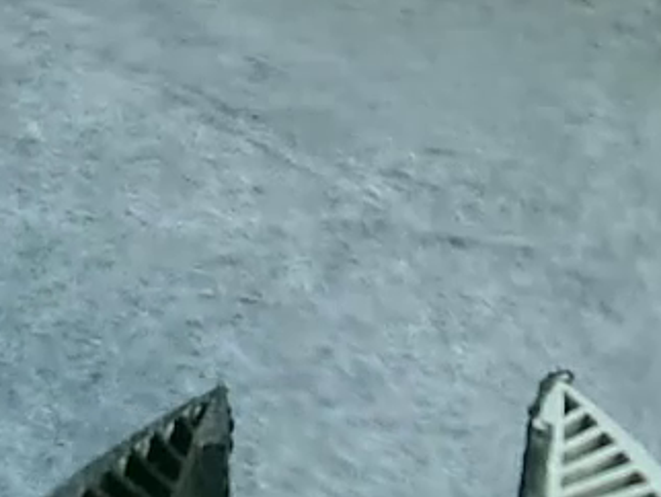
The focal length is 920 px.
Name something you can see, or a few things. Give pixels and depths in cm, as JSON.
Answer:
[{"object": "grey carpet", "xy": [230, 95], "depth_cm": 24.9}]

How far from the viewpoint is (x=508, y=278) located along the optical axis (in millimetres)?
228

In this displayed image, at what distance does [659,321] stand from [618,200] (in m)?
0.034

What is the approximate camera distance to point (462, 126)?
0.251m

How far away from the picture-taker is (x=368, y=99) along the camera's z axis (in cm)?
25.2

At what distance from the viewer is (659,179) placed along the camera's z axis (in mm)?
248

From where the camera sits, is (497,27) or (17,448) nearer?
(17,448)

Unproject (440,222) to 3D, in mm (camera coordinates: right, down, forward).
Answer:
(27, -6, 234)

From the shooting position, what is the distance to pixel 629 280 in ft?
0.760

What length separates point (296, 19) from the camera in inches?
10.42

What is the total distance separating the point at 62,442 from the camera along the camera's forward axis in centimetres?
19.7

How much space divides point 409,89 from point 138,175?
77 millimetres

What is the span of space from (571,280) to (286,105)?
0.282ft

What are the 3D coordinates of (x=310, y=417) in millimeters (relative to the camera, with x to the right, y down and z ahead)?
(-4, 38, 205)

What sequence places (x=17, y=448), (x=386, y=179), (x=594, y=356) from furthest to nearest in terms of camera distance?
(x=386, y=179), (x=594, y=356), (x=17, y=448)

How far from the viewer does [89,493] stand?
0.345 feet

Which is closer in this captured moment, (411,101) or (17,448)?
(17,448)

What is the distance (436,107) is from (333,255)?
55 millimetres
